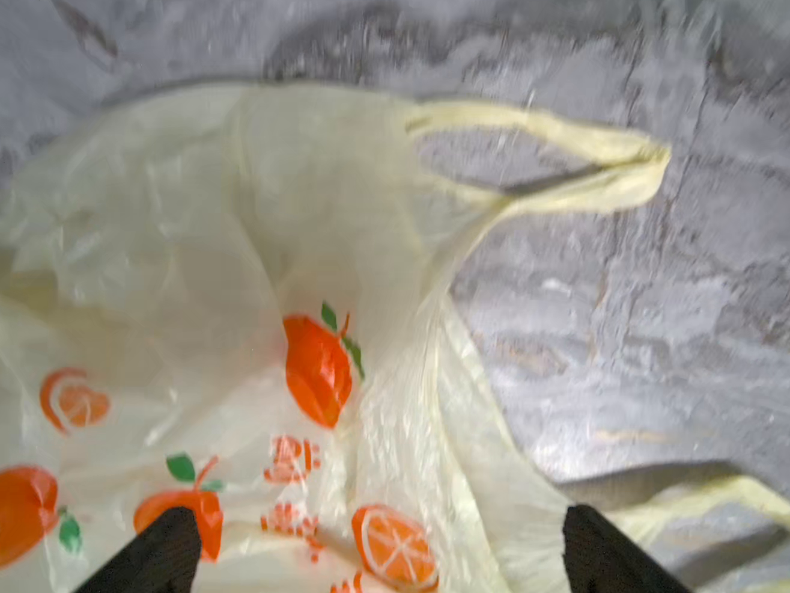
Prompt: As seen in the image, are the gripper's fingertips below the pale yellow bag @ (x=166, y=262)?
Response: yes

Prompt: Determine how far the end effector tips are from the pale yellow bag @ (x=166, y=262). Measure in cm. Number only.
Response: 16.4

